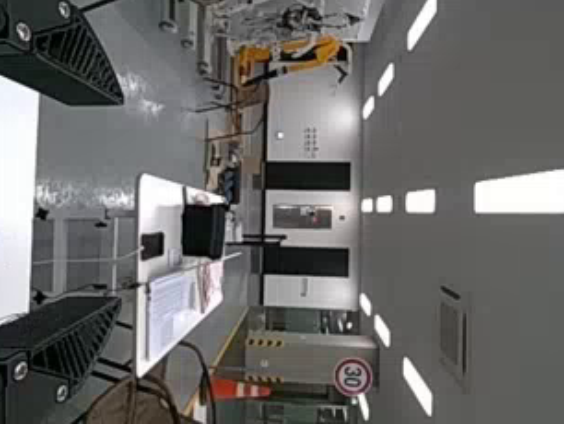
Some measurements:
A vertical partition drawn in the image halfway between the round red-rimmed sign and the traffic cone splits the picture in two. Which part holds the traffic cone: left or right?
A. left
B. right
A
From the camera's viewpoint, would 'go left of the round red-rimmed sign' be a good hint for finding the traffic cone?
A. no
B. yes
B
